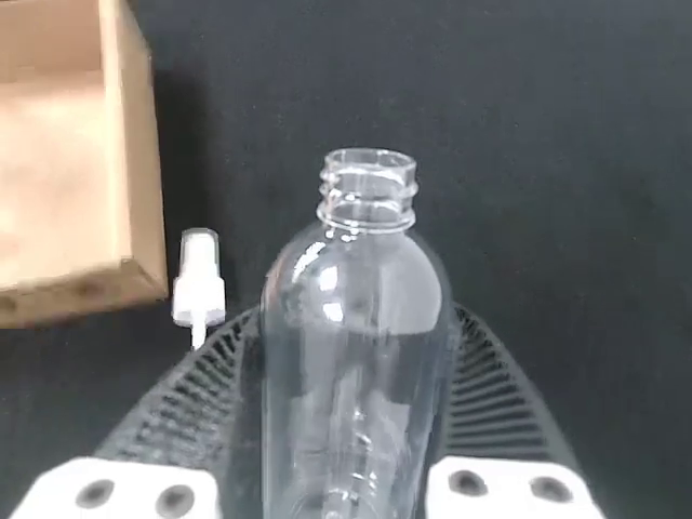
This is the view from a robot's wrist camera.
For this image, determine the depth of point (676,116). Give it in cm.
Estimated at 26.7 centimeters.
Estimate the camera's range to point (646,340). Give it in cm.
Roughly 22.5 centimeters.
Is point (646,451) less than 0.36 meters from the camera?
Yep
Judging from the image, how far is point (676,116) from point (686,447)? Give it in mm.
That's roughly 171 millimeters.
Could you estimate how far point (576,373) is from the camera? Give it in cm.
It's 22.1 centimeters away.
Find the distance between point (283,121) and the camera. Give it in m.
The camera is 0.270 meters from point (283,121).
